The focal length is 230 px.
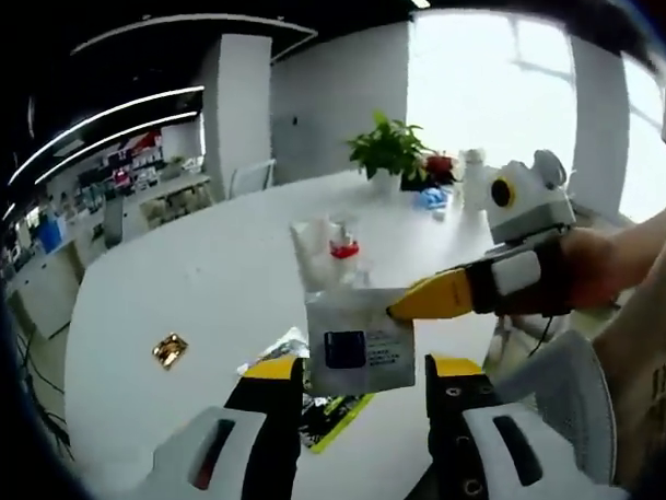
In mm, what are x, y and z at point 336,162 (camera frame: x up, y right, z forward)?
(1114, 26, 2812)

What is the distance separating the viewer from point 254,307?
0.396m

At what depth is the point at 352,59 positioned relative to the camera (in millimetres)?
2066

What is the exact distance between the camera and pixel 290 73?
8.753ft

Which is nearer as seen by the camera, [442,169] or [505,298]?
[505,298]

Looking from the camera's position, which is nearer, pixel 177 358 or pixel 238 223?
pixel 177 358

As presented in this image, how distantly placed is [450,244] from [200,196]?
3.787 m

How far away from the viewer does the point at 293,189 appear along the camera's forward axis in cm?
117.1

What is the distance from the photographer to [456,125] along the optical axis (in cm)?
177.3

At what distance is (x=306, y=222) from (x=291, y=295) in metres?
0.211

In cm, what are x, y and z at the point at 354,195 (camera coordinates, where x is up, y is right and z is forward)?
(24.9, 9.7, 103.1)

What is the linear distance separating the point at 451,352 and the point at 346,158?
2.742 m

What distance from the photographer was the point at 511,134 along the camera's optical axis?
1.445 meters

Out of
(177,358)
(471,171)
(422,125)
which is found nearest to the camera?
(177,358)

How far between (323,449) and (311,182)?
1306 mm

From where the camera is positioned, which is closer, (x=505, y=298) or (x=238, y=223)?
(x=505, y=298)

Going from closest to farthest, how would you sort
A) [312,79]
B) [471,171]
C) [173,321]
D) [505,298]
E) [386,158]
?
[505,298], [173,321], [471,171], [386,158], [312,79]

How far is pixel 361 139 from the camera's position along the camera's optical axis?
971mm

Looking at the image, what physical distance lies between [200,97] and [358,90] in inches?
156.58

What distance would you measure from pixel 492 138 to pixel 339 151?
1.792 m

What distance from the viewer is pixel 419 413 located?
21.1 cm

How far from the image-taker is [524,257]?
103mm

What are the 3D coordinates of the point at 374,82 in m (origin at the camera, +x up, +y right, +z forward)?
(1.873, 0.406, 2.061)
